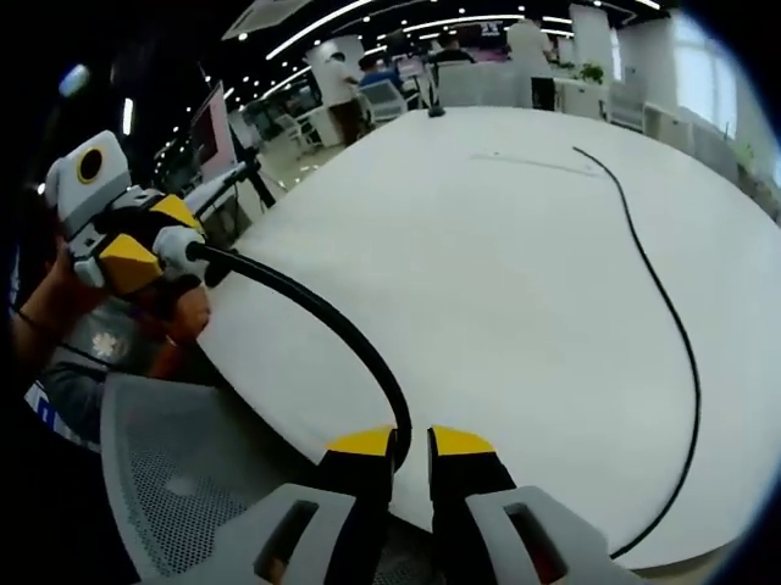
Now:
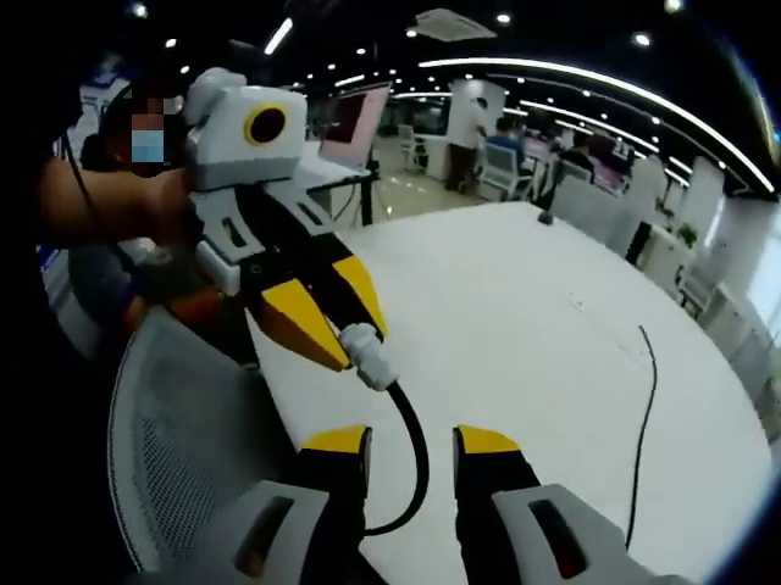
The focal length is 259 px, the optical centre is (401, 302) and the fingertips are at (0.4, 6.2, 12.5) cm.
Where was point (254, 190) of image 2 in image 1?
[105, 213]
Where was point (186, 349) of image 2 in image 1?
[151, 394]
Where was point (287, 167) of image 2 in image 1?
[121, 184]
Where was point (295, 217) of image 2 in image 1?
[131, 205]
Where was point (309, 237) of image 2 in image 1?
[138, 208]
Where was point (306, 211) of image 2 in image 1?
[139, 197]
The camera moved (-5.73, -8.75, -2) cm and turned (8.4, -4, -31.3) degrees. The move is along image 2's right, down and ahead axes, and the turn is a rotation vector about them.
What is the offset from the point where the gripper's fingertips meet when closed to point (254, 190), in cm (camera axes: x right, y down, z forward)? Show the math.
Same point in image 1: (105, 213)
Lens distortion: too large to triangulate
Depth ~ 13.9 cm
Right of the camera ~ -9.7 cm
Down from the camera ~ -7.4 cm
Offset = (right, down, depth) - fingertips = (-9.7, -7.4, 13.9) - (0.4, 6.2, 12.5) = (-10.1, -13.6, 1.4) cm
Is that point where the fingertips would close? no
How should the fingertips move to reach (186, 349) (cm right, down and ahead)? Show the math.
Same point in image 1: (151, 394)
Lens distortion: too large to triangulate
Depth ~ 21.7 cm
Right of the camera ~ -24.9 cm
Down from the camera ~ 5.4 cm
Offset = (right, down, depth) - fingertips = (-24.9, 5.4, 21.7) - (0.4, 6.2, 12.5) = (-25.3, -0.8, 9.2) cm
Is that point where the fingertips would close? no
